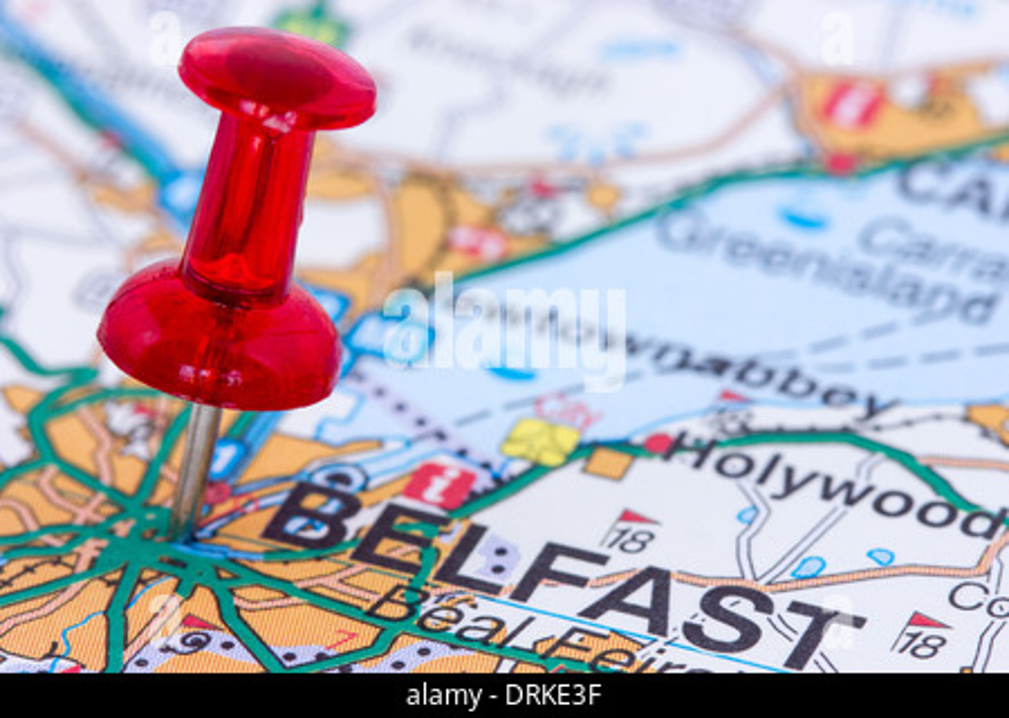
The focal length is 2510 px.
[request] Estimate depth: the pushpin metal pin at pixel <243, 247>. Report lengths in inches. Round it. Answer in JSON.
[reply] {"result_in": 4}
